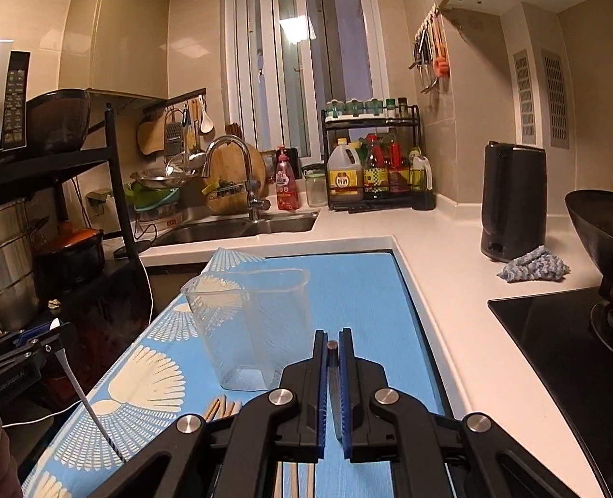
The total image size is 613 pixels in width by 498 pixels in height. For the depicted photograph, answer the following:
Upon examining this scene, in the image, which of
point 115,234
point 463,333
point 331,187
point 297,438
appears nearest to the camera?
point 297,438

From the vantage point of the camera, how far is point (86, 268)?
0.715 metres

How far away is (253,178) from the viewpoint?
124.4 cm

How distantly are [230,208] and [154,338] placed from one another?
0.929 metres

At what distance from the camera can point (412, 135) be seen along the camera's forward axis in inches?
45.73

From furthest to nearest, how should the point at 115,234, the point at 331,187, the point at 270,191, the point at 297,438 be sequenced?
1. the point at 270,191
2. the point at 331,187
3. the point at 115,234
4. the point at 297,438

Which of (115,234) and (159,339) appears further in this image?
(115,234)

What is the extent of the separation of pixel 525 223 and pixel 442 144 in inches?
20.68

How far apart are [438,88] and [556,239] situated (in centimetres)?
61.2

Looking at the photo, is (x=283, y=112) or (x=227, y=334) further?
(x=283, y=112)

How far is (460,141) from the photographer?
760 millimetres

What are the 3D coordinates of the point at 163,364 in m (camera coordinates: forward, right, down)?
(0.424, -0.241, 0.185)

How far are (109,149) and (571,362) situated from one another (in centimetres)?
114.5

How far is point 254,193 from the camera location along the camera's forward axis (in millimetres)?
1247

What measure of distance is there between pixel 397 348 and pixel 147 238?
1112 mm

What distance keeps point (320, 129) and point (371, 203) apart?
48.2cm

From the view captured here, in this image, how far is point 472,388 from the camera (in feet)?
0.797

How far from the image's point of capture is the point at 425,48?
2.679 ft

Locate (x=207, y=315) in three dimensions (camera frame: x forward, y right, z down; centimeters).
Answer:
(33.9, -12.0, 7.8)

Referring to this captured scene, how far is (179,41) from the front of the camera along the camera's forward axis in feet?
3.849

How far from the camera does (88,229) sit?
0.746m

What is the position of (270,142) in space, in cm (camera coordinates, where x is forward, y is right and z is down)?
(141.1, -18.3, -52.9)

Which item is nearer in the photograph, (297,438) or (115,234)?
(297,438)
